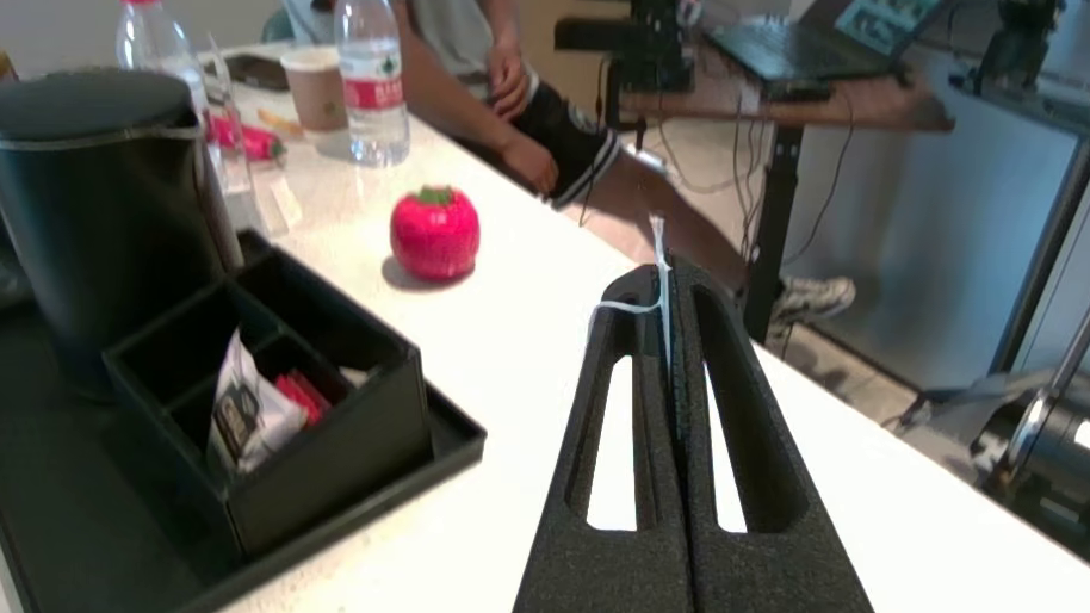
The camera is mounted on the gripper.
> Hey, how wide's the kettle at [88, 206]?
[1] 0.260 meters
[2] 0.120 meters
2
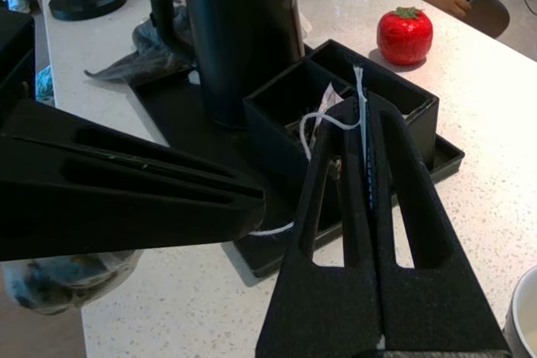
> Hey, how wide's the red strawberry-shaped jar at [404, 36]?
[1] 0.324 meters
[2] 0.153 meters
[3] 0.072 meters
3
